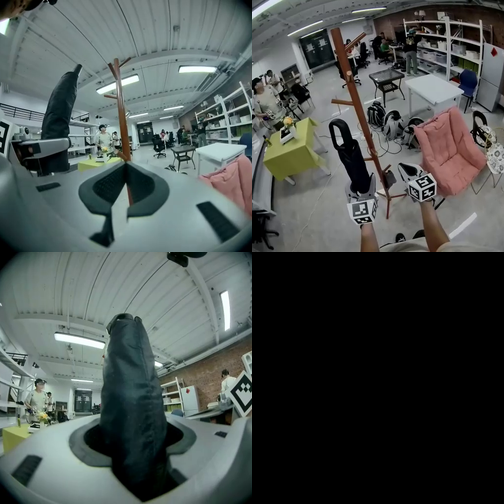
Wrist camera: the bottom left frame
1. The point at [184, 407] and the point at [160, 370]: which is further from the camera?
the point at [160, 370]
2. From where the camera stands, is the point at [78, 360] or the point at [150, 341] closer?
the point at [150, 341]
3. Which has the larger distance to the camera, the point at [72, 417] or the point at [162, 359]?
the point at [72, 417]
4. Camera-to-point at [87, 356] range?
approximately 8.0 ft
5. Can you estimate how far the point at [78, 360] is from the point at [162, 359]?
approximately 10.9 ft
